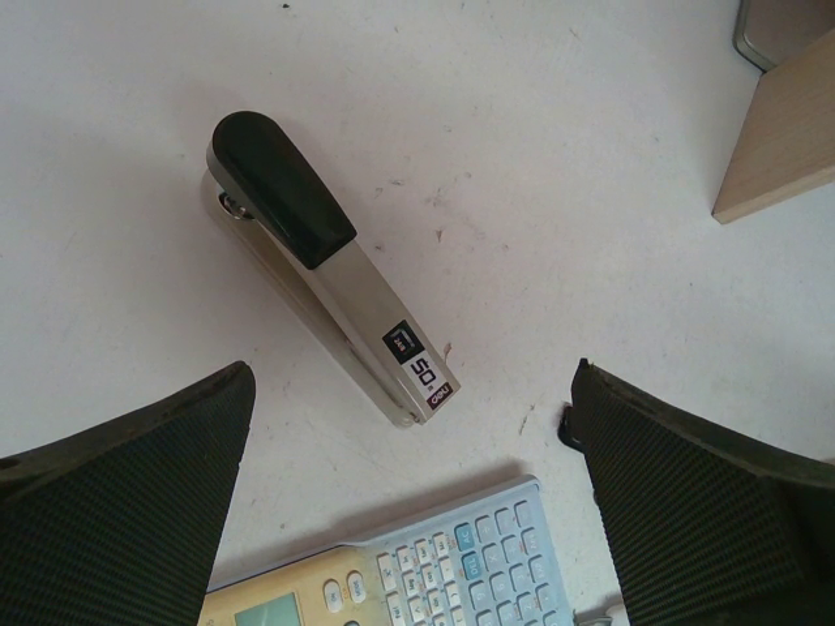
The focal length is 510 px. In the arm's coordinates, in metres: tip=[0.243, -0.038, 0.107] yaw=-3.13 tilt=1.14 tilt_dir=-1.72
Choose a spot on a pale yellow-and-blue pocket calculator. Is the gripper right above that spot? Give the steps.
Pale yellow-and-blue pocket calculator: at (431, 574)
Going straight down, the gripper lands at: (341, 397)
Error right in the image ≈ 0.039 m
Error up in the image ≈ -0.076 m
Image right, in the arm's axes = (cos(yaw), sin(yaw)) = (cos(-3.13), sin(-3.13)) = (-1.000, -0.012)
Image up, in the arm's axes = (-sin(yaw), cos(yaw)) = (0.012, -1.000)
Move = error right × image right + error up × image up = 0.039 × (-1.000, -0.012) + (-0.076) × (0.012, -1.000) = (-0.040, 0.076) m
New position = tip + move = (0.243, -0.038) + (-0.040, 0.076) = (0.203, 0.038) m
Distance to move = √((-0.040)² + 0.076²) = 0.086 m
Lined up (within 0.02 m)? 0.086 ≥ 0.02, so no
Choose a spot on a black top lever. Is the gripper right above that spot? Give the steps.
Black top lever: at (282, 189)
Going straight down, the gripper lands at: (341, 397)
Error right in the image ≈ -0.037 m
Error up in the image ≈ 0.072 m
Image right, in the arm's axes = (cos(yaw), sin(yaw)) = (cos(-3.13), sin(-3.13)) = (-1.000, -0.012)
Image up, in the arm's axes = (-sin(yaw), cos(yaw)) = (0.012, -1.000)
Move = error right × image right + error up × image up = -0.037 × (-1.000, -0.012) + 0.072 × (0.012, -1.000) = (0.038, -0.072) m
New position = tip + move = (0.243, -0.038) + (0.038, -0.072) = (0.281, -0.110) m
Distance to move = √(0.038² + (-0.072)²) = 0.081 m
Lined up (within 0.02 m)? 0.081 ≥ 0.02, so no
